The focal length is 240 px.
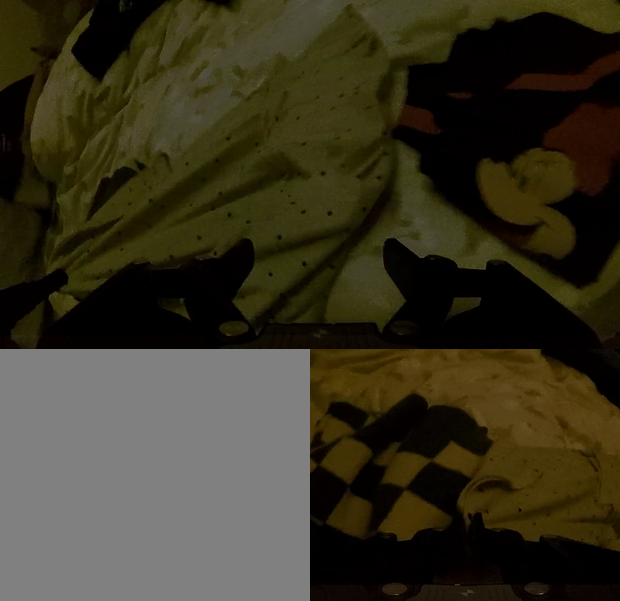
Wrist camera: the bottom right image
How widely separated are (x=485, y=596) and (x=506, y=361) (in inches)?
20.95

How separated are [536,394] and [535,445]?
13.5cm

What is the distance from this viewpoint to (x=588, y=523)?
32.2cm

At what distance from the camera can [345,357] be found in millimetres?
397

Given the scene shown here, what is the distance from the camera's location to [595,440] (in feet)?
1.39

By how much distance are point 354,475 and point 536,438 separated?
29.4 cm

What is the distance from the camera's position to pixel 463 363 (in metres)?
0.45

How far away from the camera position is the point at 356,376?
399mm

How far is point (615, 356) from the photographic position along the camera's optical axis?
1.577ft

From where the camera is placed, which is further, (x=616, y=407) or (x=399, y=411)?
(x=616, y=407)

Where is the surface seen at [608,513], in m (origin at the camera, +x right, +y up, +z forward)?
(0.227, -0.064, 0.332)

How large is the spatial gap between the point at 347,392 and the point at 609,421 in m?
0.53

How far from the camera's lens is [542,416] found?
1.414ft

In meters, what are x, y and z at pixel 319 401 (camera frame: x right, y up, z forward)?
(-0.263, 0.129, 0.364)

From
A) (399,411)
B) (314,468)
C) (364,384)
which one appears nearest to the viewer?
(314,468)

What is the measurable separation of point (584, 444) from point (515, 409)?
0.15 metres

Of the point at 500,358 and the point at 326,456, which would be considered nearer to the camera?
the point at 326,456

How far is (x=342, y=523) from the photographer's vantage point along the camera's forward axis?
0.22 metres

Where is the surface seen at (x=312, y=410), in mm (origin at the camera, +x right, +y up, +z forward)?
(-276, 113, 363)

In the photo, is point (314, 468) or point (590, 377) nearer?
point (314, 468)

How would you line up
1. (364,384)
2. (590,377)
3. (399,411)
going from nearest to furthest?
(399,411) < (364,384) < (590,377)

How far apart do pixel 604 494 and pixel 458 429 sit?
0.873 ft

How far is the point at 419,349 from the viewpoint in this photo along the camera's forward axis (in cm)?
44.6
